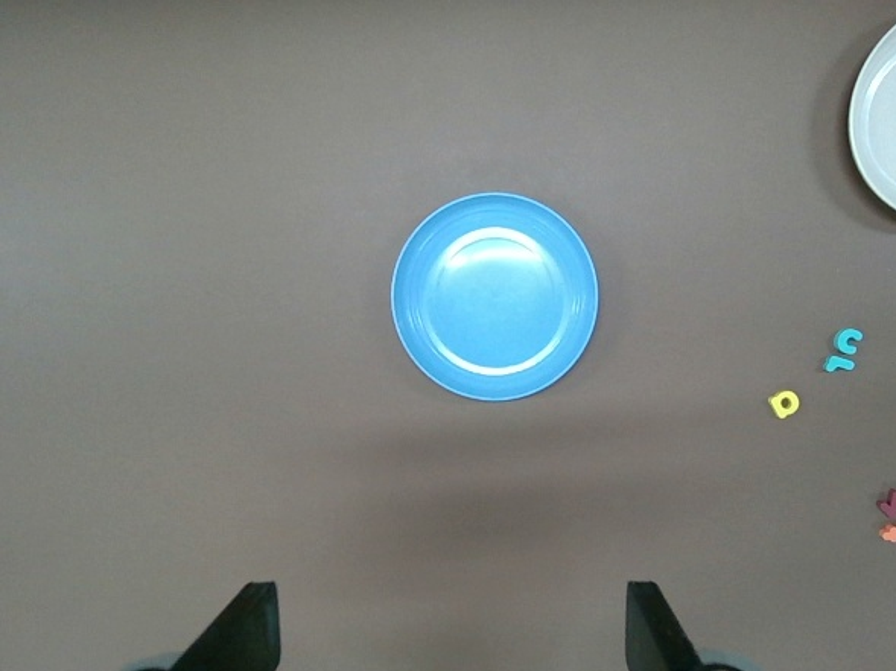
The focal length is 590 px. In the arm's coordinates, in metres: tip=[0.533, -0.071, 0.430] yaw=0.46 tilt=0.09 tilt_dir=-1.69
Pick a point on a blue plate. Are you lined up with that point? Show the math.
Blue plate: pixel (495, 285)
Where the gripper would land: (503, 362)
Error right in the image ≈ -0.007 m
Error up in the image ≈ 0.076 m
Image right, in the arm's axes = (cos(yaw), sin(yaw)) = (cos(0.46), sin(0.46)) = (0.896, 0.444)
Image up, in the arm's axes = (-sin(yaw), cos(yaw)) = (-0.444, 0.896)
Move = error right × image right + error up × image up = -0.007 × (0.896, 0.444) + 0.076 × (-0.444, 0.896) = (-0.040, 0.065) m
Goal = tip + move = (0.533, -0.071) + (-0.040, 0.065) = (0.493, -0.006) m
Distance to move = √((-0.040)² + 0.065²) = 0.076 m
Lined up (within 0.02 m)? 0.076 ≥ 0.02, so no
